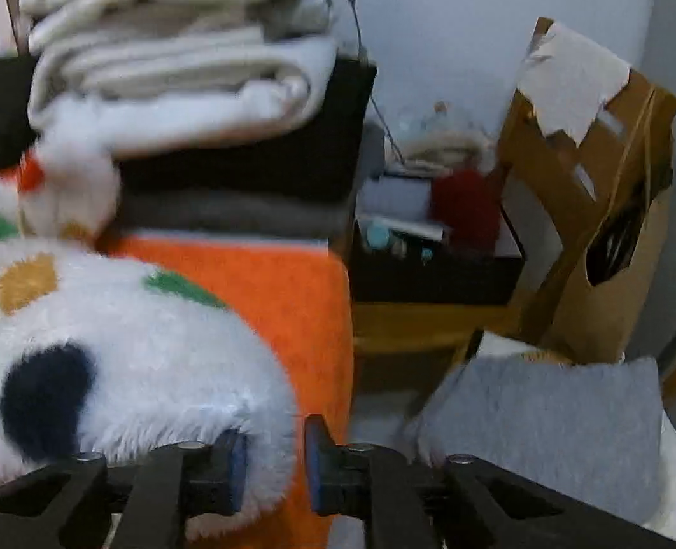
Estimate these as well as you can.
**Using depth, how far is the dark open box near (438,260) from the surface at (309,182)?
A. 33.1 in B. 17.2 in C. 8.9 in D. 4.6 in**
B

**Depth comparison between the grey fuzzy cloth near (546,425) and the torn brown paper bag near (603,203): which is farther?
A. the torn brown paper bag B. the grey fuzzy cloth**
A

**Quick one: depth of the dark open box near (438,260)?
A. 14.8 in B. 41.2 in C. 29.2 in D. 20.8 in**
C

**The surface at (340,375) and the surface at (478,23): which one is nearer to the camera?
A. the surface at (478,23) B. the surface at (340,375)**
B

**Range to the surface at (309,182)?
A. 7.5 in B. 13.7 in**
B

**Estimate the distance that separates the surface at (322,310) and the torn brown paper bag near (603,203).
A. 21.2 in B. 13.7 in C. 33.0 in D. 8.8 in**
A

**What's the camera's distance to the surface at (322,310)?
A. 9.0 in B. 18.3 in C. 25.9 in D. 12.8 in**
D

